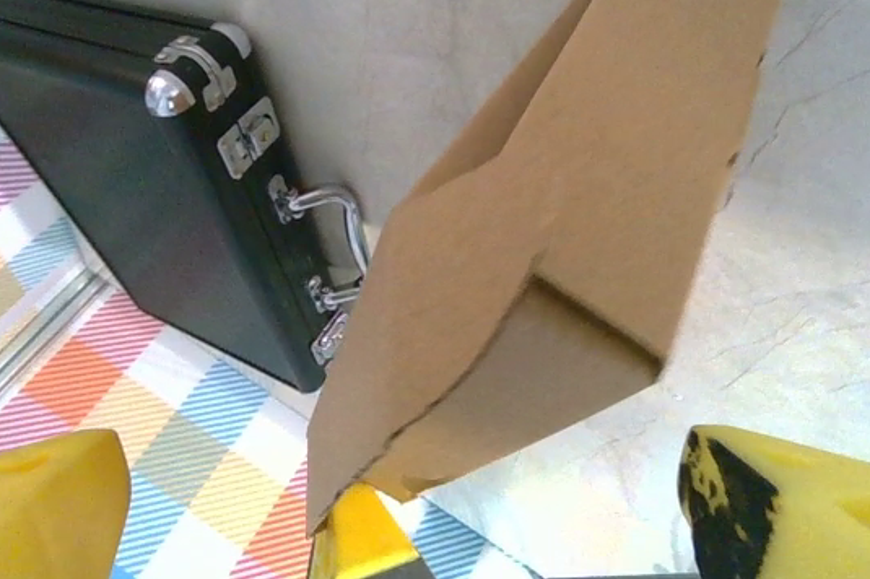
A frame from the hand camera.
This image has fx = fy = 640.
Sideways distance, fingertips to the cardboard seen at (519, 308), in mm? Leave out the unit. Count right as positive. 18
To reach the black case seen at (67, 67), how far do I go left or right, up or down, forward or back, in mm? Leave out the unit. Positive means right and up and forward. (-164, 1, 248)
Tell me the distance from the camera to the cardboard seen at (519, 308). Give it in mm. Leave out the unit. 96
